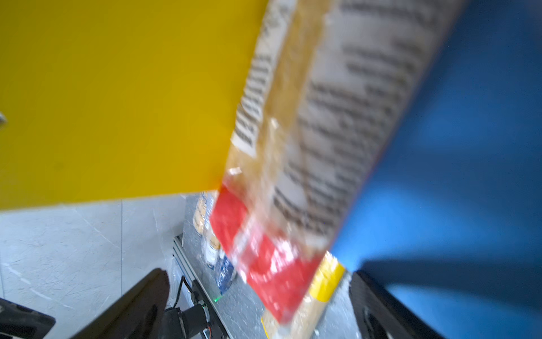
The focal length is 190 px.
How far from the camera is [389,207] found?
83 millimetres

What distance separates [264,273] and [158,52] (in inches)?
4.58

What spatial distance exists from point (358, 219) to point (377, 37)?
0.07 metres

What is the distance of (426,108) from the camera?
7.3 cm

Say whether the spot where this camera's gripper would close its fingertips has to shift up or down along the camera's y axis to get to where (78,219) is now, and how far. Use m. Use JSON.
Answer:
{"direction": "down", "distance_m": 0.088}

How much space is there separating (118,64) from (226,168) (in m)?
0.07

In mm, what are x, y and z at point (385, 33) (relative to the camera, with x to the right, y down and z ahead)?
(40, -40, 60)

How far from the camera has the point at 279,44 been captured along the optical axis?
3.30 inches

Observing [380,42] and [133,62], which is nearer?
[380,42]

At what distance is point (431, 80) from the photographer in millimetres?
71

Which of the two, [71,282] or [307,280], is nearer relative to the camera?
[307,280]

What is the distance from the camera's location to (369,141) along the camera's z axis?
0.07 m

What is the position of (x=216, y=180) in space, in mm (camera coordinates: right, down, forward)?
(-30, 7, 130)

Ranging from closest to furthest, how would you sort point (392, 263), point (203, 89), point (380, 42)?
point (380, 42)
point (392, 263)
point (203, 89)

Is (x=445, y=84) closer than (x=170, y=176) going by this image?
Yes

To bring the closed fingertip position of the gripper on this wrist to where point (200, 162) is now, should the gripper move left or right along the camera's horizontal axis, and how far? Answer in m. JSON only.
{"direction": "left", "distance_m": 0.036}

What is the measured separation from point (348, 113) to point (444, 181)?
0.139 ft

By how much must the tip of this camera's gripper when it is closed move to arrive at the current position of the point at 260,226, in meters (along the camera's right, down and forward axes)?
(0.001, -0.022, 0.008)

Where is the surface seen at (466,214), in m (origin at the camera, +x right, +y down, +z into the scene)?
(0.071, 0.014, 0.065)

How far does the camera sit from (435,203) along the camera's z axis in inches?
2.80

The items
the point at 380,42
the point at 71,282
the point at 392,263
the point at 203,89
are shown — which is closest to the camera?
the point at 380,42

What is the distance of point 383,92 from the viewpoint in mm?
64

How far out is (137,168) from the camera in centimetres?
9.8

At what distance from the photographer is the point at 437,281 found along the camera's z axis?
7.1 cm

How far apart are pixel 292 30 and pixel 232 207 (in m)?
0.09

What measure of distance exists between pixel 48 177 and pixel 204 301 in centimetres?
58.3

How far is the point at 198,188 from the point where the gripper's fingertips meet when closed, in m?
0.06
